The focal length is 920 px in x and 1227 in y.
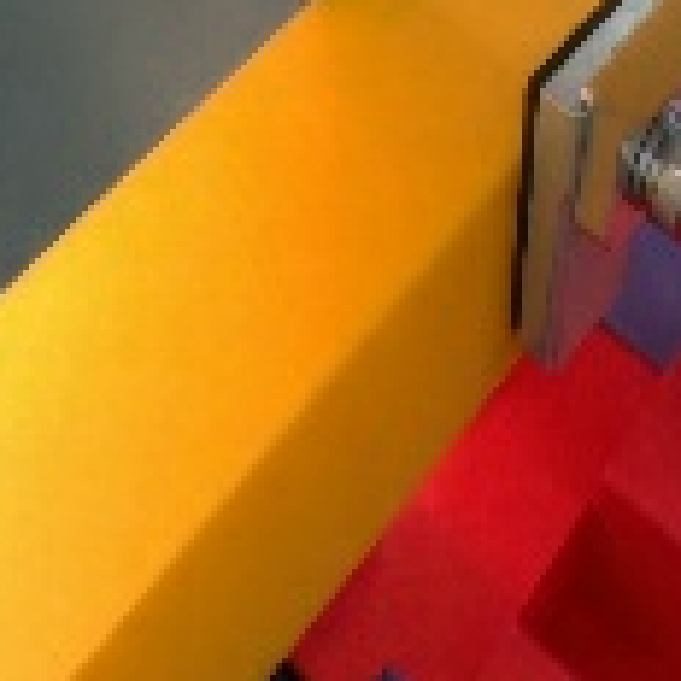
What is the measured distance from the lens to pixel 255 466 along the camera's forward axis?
0.10 m

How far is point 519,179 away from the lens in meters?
0.12

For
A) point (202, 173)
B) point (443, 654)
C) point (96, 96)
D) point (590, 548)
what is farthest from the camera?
point (96, 96)

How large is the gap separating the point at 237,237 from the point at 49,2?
1.047ft

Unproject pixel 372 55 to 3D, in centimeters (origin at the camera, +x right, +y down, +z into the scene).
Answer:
(0.5, -2.9, 12.5)

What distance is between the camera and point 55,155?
0.35 meters

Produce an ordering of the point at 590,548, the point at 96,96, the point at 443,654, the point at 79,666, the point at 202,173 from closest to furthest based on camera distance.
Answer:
the point at 79,666 < the point at 202,173 < the point at 443,654 < the point at 590,548 < the point at 96,96

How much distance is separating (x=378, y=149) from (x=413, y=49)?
0.01 metres

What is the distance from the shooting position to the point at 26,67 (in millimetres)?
380

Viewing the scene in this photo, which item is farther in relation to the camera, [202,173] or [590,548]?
[590,548]

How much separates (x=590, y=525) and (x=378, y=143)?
12.8 cm

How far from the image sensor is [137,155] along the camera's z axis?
350 mm

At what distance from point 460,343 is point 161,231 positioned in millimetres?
41

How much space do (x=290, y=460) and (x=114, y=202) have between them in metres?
0.03

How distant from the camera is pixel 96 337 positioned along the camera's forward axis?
10.7cm

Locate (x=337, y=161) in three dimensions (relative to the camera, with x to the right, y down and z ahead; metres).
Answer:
(0.000, -0.017, 0.117)

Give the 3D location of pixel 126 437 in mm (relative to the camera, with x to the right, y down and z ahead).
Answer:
(-23, 8, 101)

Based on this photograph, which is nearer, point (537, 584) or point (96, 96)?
point (537, 584)

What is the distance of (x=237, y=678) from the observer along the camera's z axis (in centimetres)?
11.8

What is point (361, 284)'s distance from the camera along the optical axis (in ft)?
0.35

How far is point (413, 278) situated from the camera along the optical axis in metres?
0.11

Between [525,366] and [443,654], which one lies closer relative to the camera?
[443,654]
